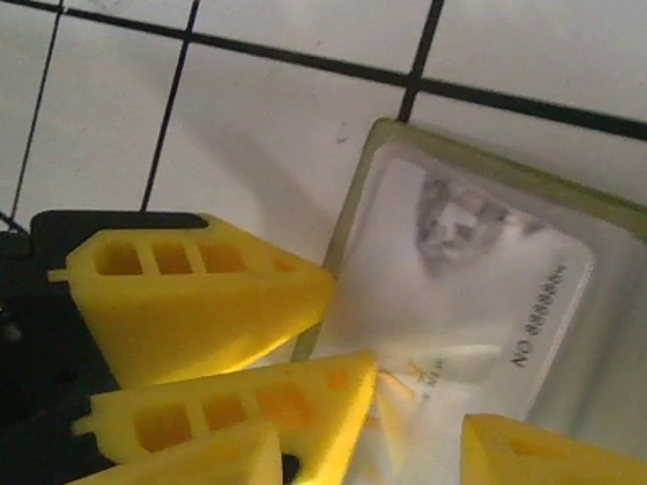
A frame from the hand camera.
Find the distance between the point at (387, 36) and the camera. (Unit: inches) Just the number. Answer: 6.5
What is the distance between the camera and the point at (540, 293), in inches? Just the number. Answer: 5.0
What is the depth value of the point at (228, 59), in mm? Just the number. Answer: 207
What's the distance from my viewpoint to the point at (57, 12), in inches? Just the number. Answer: 11.2
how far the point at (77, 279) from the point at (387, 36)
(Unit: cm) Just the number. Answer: 9.6
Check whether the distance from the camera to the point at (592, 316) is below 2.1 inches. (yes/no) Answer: No
